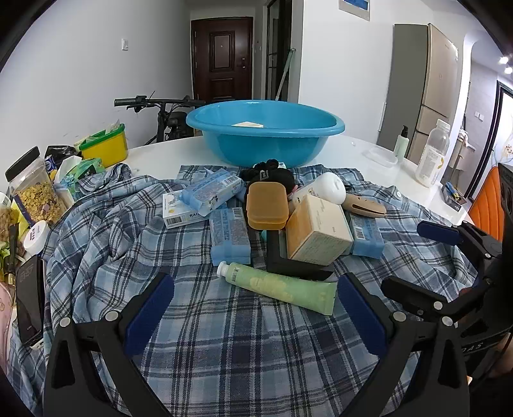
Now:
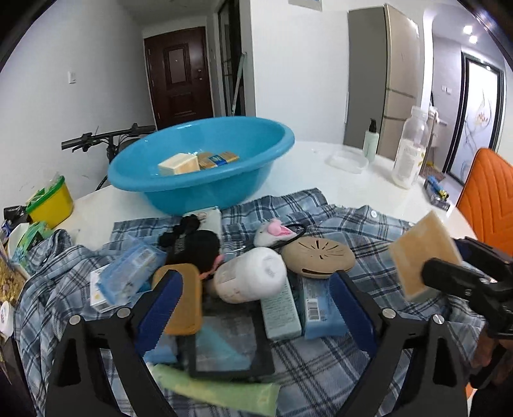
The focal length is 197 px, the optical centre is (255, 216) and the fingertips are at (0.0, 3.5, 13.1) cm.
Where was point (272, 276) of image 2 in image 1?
[339, 190]
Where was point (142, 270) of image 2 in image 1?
[228, 189]
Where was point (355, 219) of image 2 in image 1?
[385, 194]
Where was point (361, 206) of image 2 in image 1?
[390, 186]
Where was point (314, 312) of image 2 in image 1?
[360, 234]
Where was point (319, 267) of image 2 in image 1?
[364, 205]
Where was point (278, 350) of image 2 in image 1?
[332, 263]
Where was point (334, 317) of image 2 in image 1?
[374, 240]
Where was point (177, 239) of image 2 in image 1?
[259, 172]
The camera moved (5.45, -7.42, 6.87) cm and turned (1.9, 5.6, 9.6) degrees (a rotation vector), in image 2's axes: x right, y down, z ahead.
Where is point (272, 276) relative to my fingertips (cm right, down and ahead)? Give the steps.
In image 1: (339, 190)
Lens distortion: small
Without the rotation = (339, 190) rotated by (-1.9, -5.6, -9.6) degrees = (312, 186)
Disparity in y = 186 - 276 = -90 px
Pixels from centre = 186 - 216 = -30 px
Depth = (focal length * move down - pixels from centre * move ahead) / disparity = (197 * (-7.42) - (-30) * 6.87) / (-90) = (-1461.74 - (-206.1)) / (-90) = -1255.64 / (-90) = 14.0 cm
Right of the camera ~ 1.2 cm
Down from the camera ~ 4.4 cm
Offset = (right, down, depth) - fingertips = (1.2, 4.4, 14.0) - (0.0, 3.5, 13.1) = (1.2, 0.9, 0.9) cm
Between the fingers? maybe
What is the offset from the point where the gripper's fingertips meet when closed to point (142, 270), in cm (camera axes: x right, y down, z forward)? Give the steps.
In image 1: (228, 189)
Lens distortion: too large to triangulate
Depth ~ 17.4 cm
Right of the camera ~ -11.7 cm
Down from the camera ~ 5.6 cm
Offset = (right, down, depth) - fingertips = (-11.7, 5.6, 17.4) - (0.0, 3.5, 13.1) = (-11.7, 2.1, 4.3) cm
Between the fingers? no
